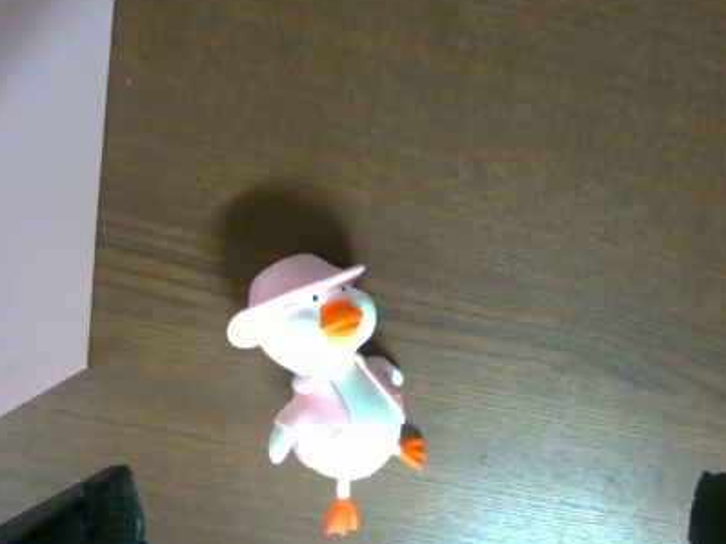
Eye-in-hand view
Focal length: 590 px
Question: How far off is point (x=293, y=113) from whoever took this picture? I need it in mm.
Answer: 293

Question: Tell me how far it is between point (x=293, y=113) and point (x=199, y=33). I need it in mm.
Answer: 57

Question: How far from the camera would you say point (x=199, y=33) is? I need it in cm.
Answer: 29.0

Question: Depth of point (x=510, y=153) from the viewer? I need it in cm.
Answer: 29.2

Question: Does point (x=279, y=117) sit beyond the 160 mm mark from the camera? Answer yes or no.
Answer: yes

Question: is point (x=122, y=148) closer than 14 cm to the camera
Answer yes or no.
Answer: no

